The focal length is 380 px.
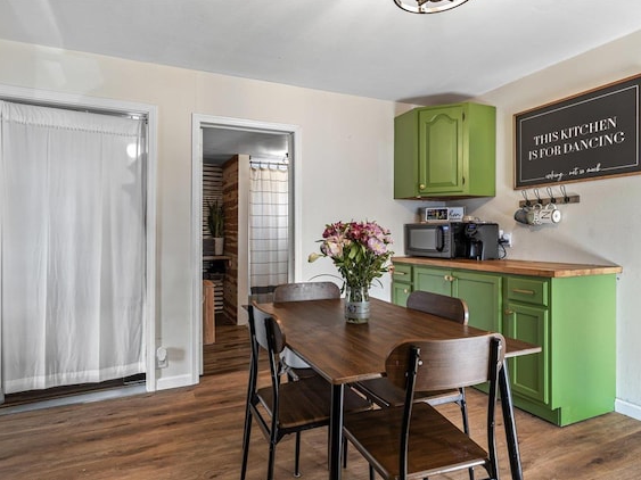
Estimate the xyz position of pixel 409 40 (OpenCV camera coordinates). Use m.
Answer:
(0.56, -1.27, 2.46)

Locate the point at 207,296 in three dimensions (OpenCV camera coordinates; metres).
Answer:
(-1.22, 0.61, 4.10)

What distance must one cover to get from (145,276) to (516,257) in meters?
2.91

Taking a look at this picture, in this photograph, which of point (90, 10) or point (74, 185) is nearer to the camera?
point (90, 10)

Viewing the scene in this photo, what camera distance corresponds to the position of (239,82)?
304cm

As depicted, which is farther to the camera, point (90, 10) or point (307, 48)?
point (307, 48)

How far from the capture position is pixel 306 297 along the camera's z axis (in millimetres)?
2271

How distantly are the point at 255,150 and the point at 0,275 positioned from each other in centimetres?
301

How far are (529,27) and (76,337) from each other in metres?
3.53

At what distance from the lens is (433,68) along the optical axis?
9.53ft

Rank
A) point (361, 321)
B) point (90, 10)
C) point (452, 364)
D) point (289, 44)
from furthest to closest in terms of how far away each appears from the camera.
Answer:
point (289, 44), point (90, 10), point (361, 321), point (452, 364)

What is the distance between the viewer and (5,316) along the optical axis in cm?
242

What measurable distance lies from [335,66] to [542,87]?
1.57 metres

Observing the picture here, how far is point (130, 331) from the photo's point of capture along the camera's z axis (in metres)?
2.78

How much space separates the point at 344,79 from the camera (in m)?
3.08

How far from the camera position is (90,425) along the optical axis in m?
2.29

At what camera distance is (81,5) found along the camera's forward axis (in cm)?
201

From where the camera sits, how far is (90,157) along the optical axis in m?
2.63

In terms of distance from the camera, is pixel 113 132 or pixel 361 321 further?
pixel 113 132

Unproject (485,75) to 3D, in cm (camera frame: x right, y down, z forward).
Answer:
(128, -128, 305)

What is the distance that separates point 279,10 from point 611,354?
291 cm

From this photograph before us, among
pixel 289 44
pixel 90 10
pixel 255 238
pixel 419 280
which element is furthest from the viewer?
pixel 255 238

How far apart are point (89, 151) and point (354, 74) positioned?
203 cm
